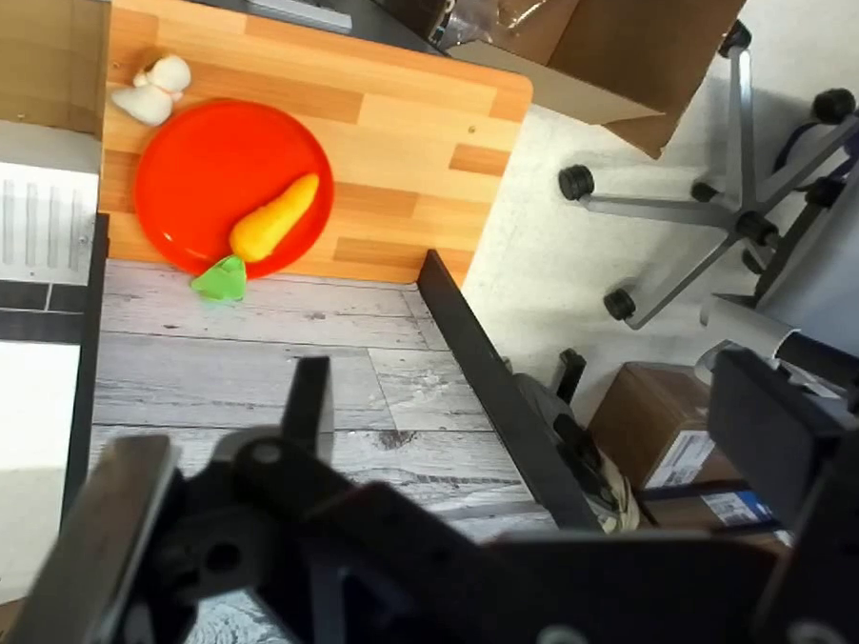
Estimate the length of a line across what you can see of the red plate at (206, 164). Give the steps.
Real size ≈ 18.5 cm
Edge pixels: (132, 182), (335, 194)
Size in the image = √((335 − 132)² + (194 − 182)²) = 203 px
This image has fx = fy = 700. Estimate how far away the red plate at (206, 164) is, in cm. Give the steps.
Distance from the camera = focal length × real size ÷ size in the image = 700 × 18.5 ÷ 203 = 63.8 cm
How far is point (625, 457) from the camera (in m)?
1.636
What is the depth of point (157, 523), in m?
0.096
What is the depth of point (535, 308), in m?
1.501
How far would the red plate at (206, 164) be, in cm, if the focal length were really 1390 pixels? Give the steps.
Distance from the camera = focal length × real size ÷ size in the image = 1390 × 18.5 ÷ 203 = 126.7 cm
